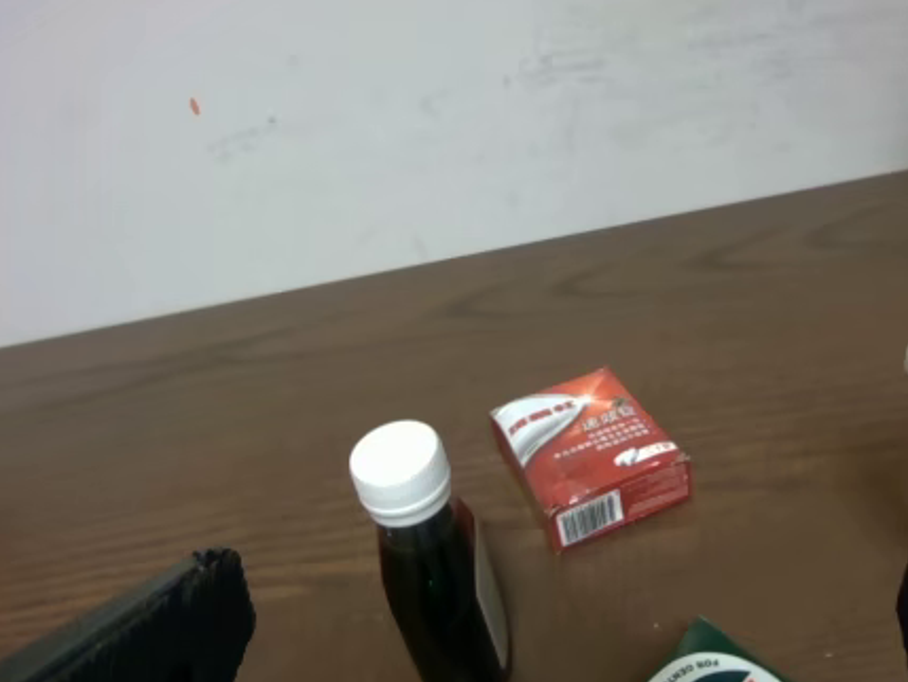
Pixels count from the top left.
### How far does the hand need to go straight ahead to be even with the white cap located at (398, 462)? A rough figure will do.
11 cm

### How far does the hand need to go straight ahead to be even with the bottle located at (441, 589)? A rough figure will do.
10 cm

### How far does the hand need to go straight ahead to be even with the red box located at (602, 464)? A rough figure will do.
19 cm

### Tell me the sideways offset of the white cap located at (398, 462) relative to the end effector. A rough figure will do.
Left 5 cm

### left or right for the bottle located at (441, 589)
Left

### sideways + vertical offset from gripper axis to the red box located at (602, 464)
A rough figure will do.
Right 2 cm, then down 12 cm

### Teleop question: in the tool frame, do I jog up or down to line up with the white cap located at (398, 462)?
Down

